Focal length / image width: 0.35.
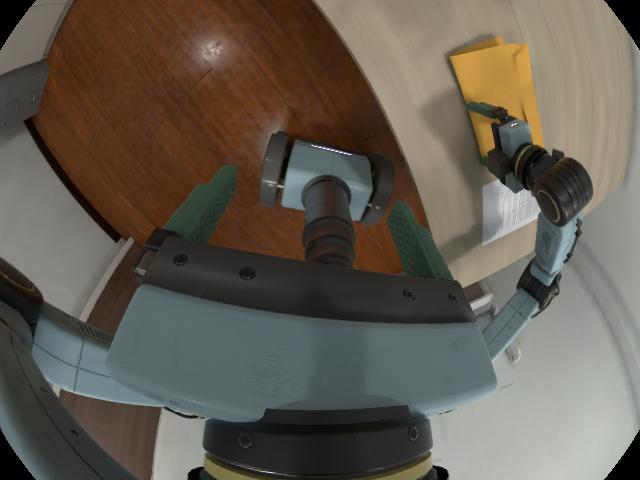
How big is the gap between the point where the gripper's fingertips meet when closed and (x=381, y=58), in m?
0.297

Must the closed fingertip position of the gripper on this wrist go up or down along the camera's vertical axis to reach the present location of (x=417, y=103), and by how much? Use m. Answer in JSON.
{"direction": "up", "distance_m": 0.203}

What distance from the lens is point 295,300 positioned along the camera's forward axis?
5.7cm

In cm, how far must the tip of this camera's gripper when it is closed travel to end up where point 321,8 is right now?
32.4

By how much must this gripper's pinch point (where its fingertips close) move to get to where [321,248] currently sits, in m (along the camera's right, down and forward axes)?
(0.006, 0.053, 0.425)

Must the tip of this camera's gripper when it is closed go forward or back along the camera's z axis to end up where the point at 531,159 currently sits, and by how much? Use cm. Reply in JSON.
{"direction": "forward", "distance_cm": 3.9}

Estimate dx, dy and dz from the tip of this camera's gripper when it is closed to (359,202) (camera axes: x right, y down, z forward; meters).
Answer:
(0.161, -0.120, 0.738)

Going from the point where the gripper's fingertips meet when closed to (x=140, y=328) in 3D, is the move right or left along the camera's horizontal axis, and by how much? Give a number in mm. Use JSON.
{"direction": "left", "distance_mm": 39}

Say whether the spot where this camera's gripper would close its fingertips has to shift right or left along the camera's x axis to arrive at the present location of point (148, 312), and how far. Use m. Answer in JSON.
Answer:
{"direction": "left", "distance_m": 0.039}

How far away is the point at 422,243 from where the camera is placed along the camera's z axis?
0.385 ft

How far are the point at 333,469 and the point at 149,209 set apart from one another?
180.3cm

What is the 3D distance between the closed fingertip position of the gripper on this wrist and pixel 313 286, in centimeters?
9.8

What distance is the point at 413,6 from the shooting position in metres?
0.192

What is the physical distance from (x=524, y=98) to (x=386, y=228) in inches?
48.56

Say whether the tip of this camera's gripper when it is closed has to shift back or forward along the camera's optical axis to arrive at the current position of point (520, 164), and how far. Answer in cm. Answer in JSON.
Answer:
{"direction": "forward", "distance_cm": 5.4}

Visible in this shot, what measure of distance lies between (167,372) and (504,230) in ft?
2.402

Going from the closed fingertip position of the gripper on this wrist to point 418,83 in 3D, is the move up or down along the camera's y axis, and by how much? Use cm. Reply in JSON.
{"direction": "up", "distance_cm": 23.1}

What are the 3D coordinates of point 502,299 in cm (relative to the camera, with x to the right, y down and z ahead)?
(121.9, 39.7, 111.2)

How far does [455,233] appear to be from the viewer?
503 mm

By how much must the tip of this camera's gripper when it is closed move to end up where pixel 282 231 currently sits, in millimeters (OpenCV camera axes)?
(-244, -24, 1307)
